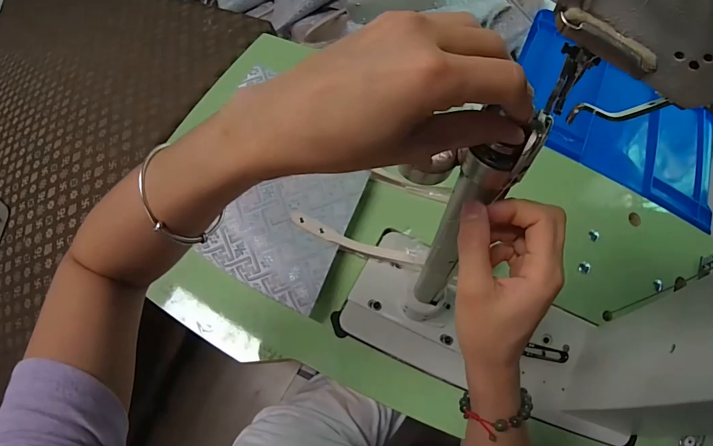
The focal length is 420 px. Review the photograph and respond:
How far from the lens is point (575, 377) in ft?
1.779

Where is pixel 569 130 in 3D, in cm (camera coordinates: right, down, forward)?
(42.1, -18.6, 74.0)

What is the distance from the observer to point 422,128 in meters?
0.180

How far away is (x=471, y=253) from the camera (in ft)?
0.801

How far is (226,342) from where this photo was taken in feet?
2.004

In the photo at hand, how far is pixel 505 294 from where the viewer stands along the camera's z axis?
9.50 inches

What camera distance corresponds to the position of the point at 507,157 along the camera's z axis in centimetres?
22.2

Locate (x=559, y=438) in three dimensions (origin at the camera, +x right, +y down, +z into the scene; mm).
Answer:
(308, 344, 536)

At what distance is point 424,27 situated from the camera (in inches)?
6.25

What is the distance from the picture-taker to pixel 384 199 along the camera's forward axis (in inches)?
27.20

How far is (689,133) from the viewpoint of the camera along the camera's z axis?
2.390 feet
